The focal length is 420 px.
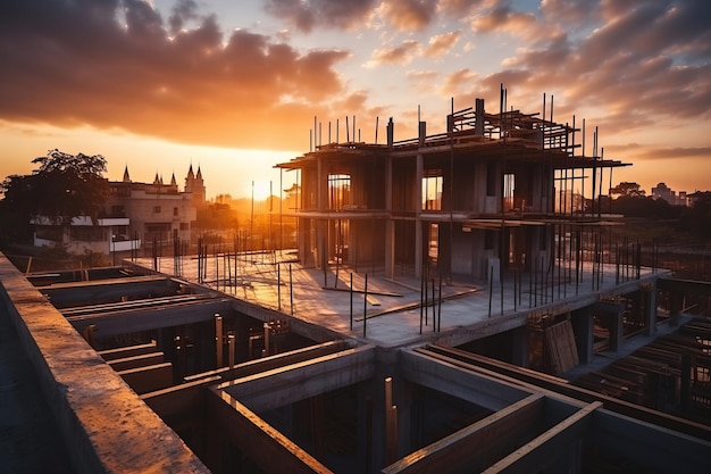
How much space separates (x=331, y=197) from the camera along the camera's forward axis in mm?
27719

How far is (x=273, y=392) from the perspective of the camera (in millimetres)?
8812

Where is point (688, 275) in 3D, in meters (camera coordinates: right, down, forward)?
(32.50, 3.77, 40.88)

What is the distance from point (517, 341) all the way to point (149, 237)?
4915 cm

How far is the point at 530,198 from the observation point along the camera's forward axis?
26.2m

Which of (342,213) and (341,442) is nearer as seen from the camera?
(341,442)

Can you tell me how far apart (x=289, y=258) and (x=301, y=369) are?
70.8 feet

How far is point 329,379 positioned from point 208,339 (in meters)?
9.30

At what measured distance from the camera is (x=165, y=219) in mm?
53875

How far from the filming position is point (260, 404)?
337 inches

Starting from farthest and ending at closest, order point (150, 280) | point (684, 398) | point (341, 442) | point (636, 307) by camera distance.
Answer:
point (636, 307), point (150, 280), point (684, 398), point (341, 442)

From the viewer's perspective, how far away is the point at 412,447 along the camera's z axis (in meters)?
12.6

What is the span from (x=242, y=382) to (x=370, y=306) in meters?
7.69

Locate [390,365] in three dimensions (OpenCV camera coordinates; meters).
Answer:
(0.89, 3.28, 10.72)

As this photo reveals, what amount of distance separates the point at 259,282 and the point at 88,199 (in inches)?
1185

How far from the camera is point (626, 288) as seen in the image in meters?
20.9

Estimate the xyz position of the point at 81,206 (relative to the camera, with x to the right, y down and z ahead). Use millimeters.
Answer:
(-26579, -2972, 40625)

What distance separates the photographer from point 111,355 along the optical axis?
9.28 m

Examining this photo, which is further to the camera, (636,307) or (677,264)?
(677,264)

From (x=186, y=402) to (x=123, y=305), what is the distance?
28.5 ft

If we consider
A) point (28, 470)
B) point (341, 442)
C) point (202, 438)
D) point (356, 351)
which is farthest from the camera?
point (341, 442)

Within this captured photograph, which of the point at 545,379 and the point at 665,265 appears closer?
the point at 545,379

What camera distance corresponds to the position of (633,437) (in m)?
6.87
